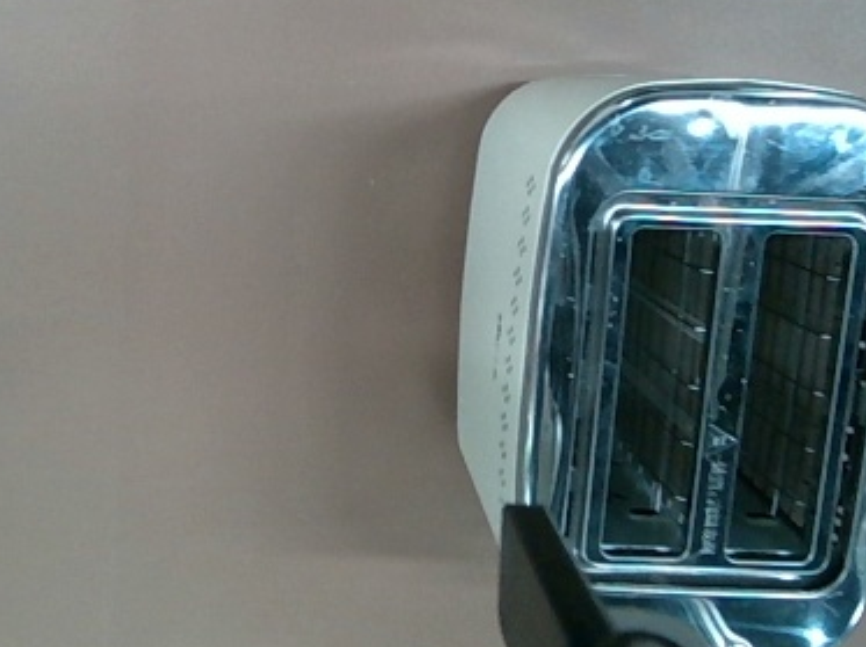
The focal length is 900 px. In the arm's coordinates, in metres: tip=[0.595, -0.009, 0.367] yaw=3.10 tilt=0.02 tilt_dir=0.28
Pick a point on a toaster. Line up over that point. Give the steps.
Toaster: pixel (716, 358)
Spot straight below the gripper: (289, 221)
Gap right in the picture ≈ 0.174 m
Gap up in the picture ≈ -0.031 m
Picture right, in the arm's axes = (cos(yaw), sin(yaw)) = (cos(3.10), sin(3.10)) = (-0.999, 0.042)
Picture up, in the arm's axes = (-sin(yaw), cos(yaw)) = (-0.042, -0.999)
Move = gap right · picture right + gap up · picture up = 0.174 · (-0.999, 0.042) + (-0.031) · (-0.042, -0.999) = (-0.173, 0.038) m
Target = tip + move = (0.595, -0.009) + (-0.173, 0.038) = (0.422, 0.029) m
Length of the move = √((-0.173)² + 0.038²) = 0.177 m
Already lined up (within 0.02 m)? 0.177 ≥ 0.02, so no
